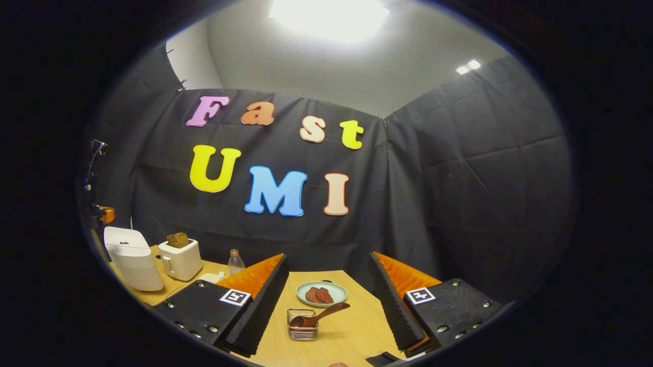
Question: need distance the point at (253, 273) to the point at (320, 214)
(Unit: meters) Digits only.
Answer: 0.921

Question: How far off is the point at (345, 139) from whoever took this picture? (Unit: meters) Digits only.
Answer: 1.210

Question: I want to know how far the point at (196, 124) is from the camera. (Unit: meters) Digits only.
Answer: 0.762

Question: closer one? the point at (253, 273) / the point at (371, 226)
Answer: point at (253, 273)

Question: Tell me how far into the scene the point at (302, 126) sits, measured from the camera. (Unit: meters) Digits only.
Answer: 1.103

